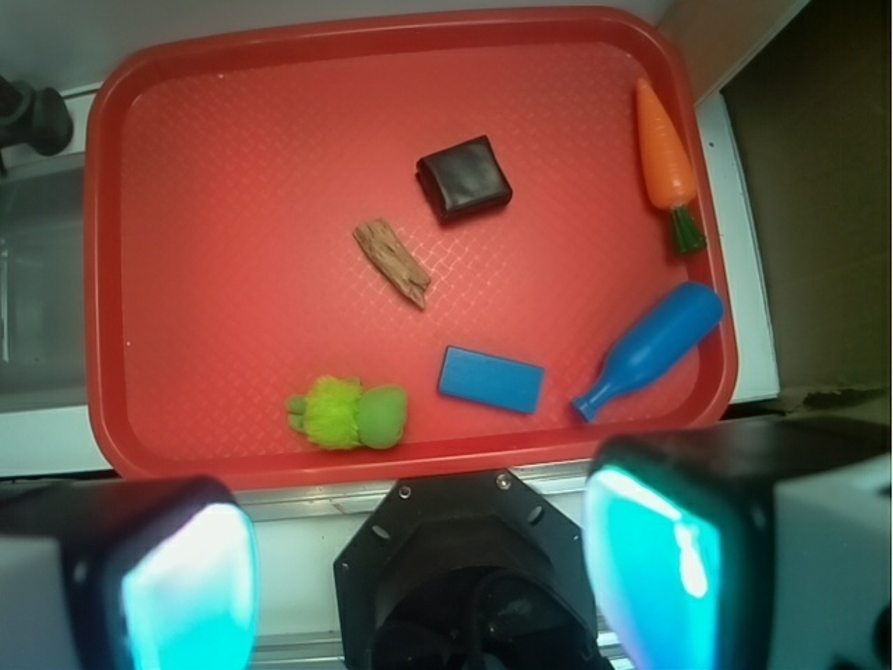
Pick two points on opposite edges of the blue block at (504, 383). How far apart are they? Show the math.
Actual size: about 6.5 cm
Edge pixels: (441, 368), (540, 392)
Size in the image = sqrt((540 - 441)^2 + (392 - 368)^2) = 102 px
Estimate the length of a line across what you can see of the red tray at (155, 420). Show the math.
Actual size: about 42.2 cm
Edge pixels: (85, 277), (714, 216)
Size in the image = sqrt((714 - 85)^2 + (277 - 216)^2) = 632 px
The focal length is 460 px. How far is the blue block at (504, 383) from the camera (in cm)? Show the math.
Distance = focal length * actual size / size in the image = 460 * 6.5 / 102 = 29.3 cm
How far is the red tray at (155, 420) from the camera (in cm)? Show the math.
Distance = focal length * actual size / size in the image = 460 * 42.2 / 632 = 30.7 cm
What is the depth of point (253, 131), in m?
0.32
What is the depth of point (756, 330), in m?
0.32
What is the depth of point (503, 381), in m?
0.29
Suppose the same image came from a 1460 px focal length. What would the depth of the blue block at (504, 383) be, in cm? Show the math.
Distance = focal length * actual size / size in the image = 1460 * 6.5 / 102 = 93.0 cm
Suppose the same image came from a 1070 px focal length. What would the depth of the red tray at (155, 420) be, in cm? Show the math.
Distance = focal length * actual size / size in the image = 1070 * 42.2 / 632 = 71.4 cm
